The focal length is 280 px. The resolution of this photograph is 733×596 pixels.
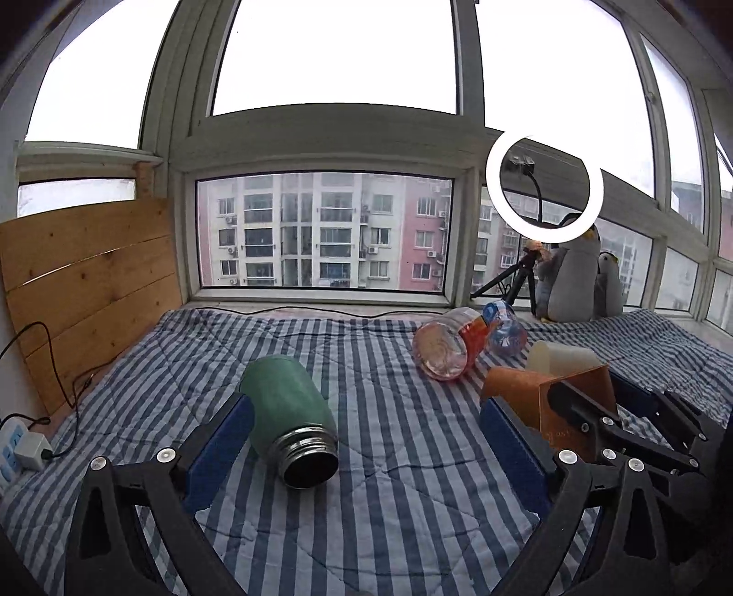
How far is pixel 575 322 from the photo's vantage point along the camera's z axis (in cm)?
56.4

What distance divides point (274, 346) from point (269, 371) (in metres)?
0.188

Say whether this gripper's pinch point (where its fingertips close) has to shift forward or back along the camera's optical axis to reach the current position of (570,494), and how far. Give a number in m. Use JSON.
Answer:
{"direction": "back", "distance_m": 0.083}

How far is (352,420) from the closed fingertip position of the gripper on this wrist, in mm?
171

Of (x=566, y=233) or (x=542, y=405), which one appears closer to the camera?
(x=542, y=405)

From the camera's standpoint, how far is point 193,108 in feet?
1.446

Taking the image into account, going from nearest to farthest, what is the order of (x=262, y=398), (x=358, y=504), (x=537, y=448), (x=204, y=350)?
(x=537, y=448)
(x=358, y=504)
(x=262, y=398)
(x=204, y=350)

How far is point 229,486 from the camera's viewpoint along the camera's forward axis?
0.182 m

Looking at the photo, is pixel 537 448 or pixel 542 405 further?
pixel 542 405

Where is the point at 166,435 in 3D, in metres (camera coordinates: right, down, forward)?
(-0.208, 0.127, 0.216)

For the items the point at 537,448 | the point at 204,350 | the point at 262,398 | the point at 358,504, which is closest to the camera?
the point at 537,448

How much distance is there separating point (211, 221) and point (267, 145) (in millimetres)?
243

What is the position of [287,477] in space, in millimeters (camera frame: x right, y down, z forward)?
(-59, 121, 176)

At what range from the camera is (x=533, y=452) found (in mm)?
68

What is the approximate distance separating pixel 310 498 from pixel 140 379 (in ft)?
0.967

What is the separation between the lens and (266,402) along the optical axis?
20.9cm

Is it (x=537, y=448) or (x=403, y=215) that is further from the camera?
(x=403, y=215)

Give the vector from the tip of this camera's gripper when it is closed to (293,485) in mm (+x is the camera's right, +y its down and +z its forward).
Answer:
(-57, 98, 52)

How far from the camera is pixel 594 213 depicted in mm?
390

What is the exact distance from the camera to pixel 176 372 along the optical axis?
32.6cm

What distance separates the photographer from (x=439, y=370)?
351mm

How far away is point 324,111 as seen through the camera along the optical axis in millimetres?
478

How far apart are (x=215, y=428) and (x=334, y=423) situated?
0.524 feet

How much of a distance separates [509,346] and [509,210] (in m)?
0.297

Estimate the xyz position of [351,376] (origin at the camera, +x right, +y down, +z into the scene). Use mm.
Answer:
(-21, 83, 362)

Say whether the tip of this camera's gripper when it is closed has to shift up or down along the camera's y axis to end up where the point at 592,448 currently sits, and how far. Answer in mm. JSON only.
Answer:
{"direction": "down", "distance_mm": 37}

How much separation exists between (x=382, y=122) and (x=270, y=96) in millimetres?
270
